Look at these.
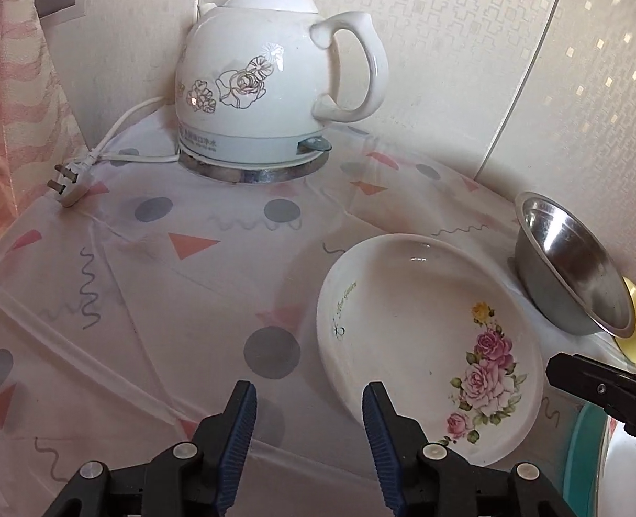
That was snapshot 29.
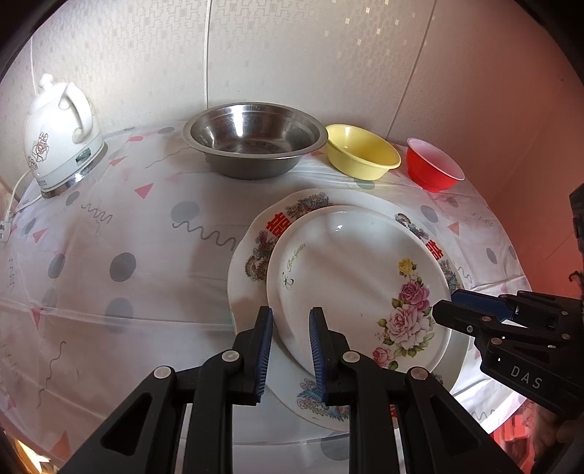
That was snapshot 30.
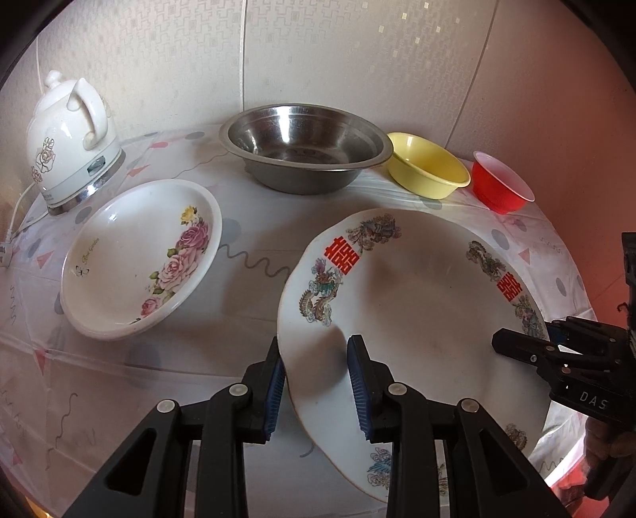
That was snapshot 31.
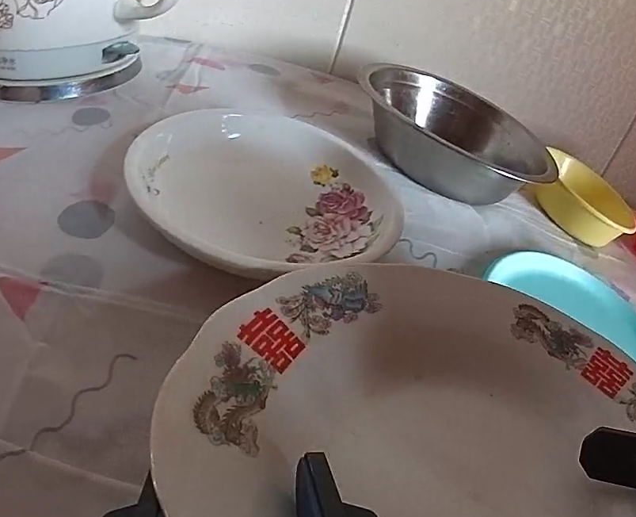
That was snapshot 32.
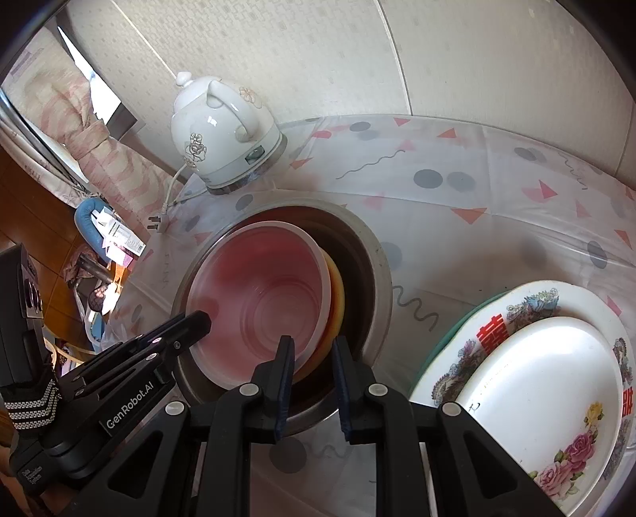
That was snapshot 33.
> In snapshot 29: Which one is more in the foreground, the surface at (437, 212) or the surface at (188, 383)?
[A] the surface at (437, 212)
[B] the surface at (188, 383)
B
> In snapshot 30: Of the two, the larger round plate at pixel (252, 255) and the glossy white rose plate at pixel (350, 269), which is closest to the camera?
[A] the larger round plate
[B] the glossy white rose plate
A
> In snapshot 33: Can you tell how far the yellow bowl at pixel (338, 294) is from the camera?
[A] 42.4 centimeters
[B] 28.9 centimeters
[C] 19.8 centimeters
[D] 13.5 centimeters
D
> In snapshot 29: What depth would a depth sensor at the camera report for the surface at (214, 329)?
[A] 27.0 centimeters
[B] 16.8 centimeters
B
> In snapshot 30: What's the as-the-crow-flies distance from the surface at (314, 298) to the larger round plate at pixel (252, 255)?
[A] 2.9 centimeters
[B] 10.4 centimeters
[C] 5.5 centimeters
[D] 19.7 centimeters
C
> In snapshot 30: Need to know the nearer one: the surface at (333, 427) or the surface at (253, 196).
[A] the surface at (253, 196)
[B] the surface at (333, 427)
B
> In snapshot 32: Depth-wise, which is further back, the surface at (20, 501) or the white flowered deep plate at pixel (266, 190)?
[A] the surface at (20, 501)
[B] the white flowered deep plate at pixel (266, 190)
B
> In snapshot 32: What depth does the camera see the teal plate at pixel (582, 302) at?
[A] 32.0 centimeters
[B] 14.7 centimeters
A
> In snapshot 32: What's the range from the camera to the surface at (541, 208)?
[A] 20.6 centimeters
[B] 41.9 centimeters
B
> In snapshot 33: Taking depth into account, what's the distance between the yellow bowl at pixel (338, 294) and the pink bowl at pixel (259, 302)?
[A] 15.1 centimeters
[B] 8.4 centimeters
B
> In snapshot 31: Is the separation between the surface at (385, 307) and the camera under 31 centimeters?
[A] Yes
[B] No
A
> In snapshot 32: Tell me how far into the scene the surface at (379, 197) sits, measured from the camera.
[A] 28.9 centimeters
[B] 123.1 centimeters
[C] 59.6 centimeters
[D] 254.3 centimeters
A
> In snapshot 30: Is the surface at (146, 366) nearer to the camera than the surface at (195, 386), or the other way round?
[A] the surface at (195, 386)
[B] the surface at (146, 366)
A
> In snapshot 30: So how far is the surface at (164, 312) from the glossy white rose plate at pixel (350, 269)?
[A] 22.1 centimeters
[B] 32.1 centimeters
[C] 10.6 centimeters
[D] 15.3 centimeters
D
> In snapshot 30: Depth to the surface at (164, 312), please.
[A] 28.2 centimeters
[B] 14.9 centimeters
B
